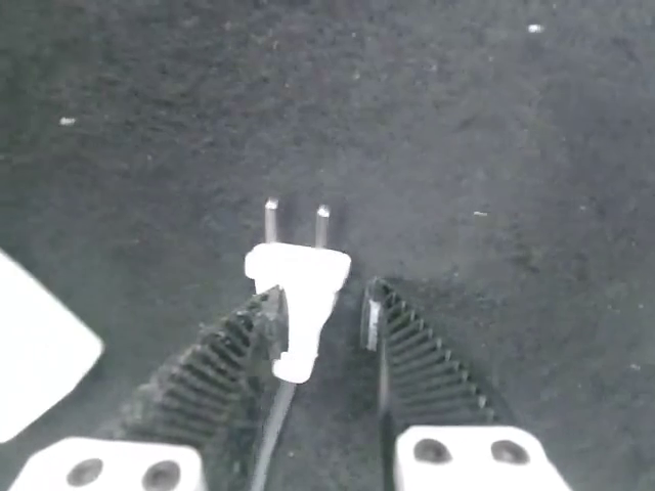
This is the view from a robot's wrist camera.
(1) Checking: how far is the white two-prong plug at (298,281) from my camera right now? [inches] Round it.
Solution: 4
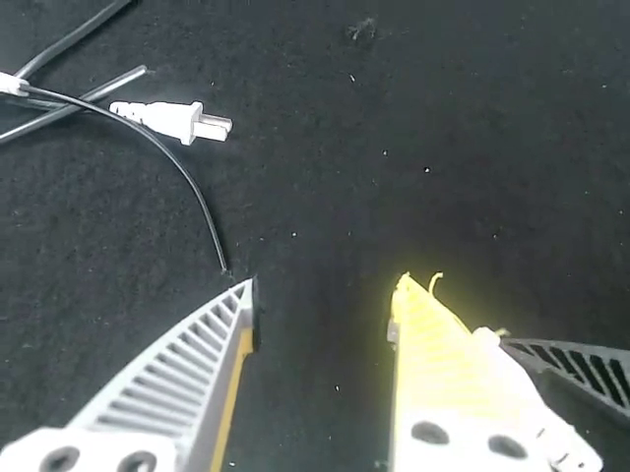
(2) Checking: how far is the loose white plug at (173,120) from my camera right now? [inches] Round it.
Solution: 8
